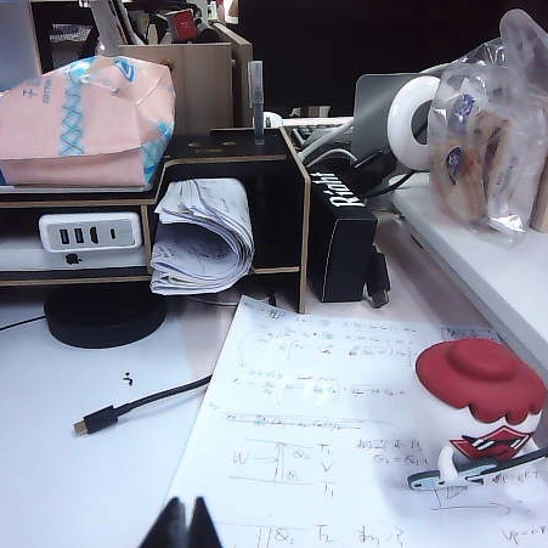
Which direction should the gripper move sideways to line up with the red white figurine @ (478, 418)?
right

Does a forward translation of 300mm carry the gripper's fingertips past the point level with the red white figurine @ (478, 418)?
yep

